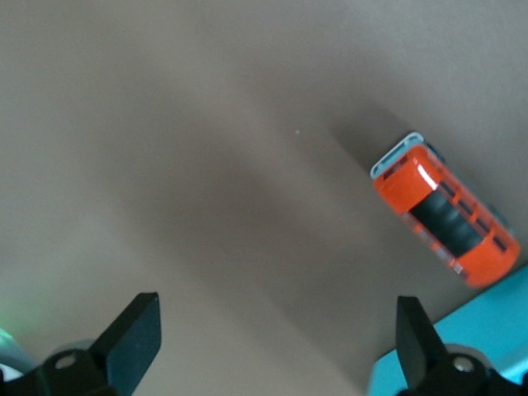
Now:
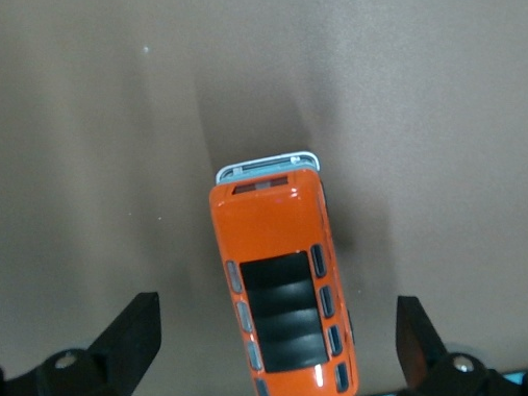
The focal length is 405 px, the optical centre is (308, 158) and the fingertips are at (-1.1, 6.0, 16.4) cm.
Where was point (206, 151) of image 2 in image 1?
[357, 164]
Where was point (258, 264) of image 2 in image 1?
[416, 207]
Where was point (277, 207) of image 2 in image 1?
[411, 173]
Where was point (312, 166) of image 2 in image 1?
[418, 140]
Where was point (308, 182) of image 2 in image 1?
[419, 152]
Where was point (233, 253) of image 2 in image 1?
[401, 208]
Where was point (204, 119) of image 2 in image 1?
[346, 147]
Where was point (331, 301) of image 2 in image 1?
[468, 205]
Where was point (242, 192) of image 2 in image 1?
[388, 176]
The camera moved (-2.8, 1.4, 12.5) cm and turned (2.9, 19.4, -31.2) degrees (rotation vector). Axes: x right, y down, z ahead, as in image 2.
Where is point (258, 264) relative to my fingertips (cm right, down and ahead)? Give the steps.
In image 1: (416, 207)
Lens distortion: small
Without the rotation = (416, 207) rotated by (-2.9, -19.4, 31.2) degrees = (237, 238)
Shift in y = 238 - 264 = -26 px
Pixels from centre = 238 - 158 = 80 px
Depth = (focal length × move down - pixels from centre × move ahead) / shift = (405 × 1.4 - 80 × 12.5) / (-26) = (567 - 1000) / (-26) = -433 / (-26) = 16.7 cm
Right of the camera = (x - centre x) × depth / focal length = (258 - 308) × 16.7 / 405 = -2.1 cm
Down from the camera = (y - centre y) × depth / focal length = (264 - 158) × 16.7 / 405 = 4.4 cm
Offset = (right, down, depth) - fingertips = (-2.1, 4.4, 16.7) - (-1.1, 6.0, 16.4) = (-1.0, -1.6, 0.3) cm
Between the fingers? maybe
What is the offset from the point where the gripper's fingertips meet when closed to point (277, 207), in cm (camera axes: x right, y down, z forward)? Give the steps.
In image 1: (411, 173)
Lens distortion: small
Without the rotation = (411, 173) rotated by (-2.9, -19.4, 31.2) degrees = (251, 206)
Shift in x = 251 - 277 = -26 px
Pixels from centre = 251 - 308 = -57 px
Depth = (focal length × move right - pixels from centre × move ahead) / shift = (405 × (-2.8) - (-57) × 12.5) / (-26) = (-1134 - (-712.5)) / (-26) = -421.5 / (-26) = 16.2 cm
Right of the camera = (x - centre x) × depth / focal length = (277 - 308) × 16.2 / 405 = -1.2 cm
Down from the camera = (y - centre y) × depth / focal length = (207 - 158) × 16.2 / 405 = 2.0 cm
Offset = (right, down, depth) - fingertips = (-1.2, 2.0, 16.2) - (-1.1, 6.0, 16.4) = (-0.1, -4.0, -0.2) cm
Between the fingers? no
